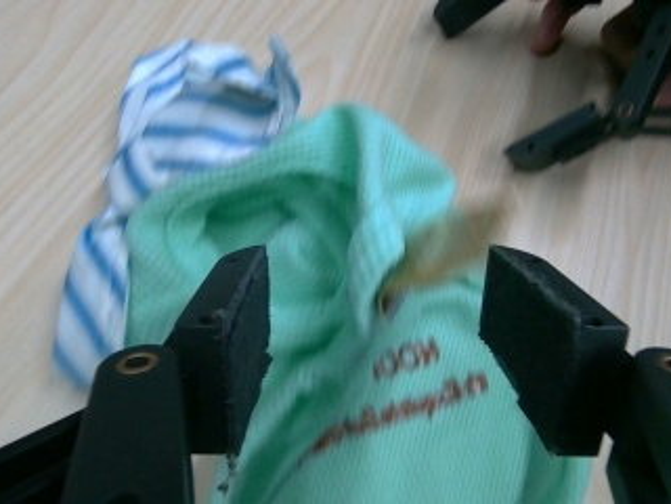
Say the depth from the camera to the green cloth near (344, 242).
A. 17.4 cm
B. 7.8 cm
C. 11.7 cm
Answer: A. 17.4 cm
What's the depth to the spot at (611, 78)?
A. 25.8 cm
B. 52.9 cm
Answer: A. 25.8 cm
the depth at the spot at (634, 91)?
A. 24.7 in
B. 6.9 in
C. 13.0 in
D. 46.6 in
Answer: B. 6.9 in
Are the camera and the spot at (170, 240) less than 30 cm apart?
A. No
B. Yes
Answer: B. Yes
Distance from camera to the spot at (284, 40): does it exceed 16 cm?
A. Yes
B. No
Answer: A. Yes
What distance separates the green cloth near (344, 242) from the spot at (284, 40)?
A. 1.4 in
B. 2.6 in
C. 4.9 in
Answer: C. 4.9 in
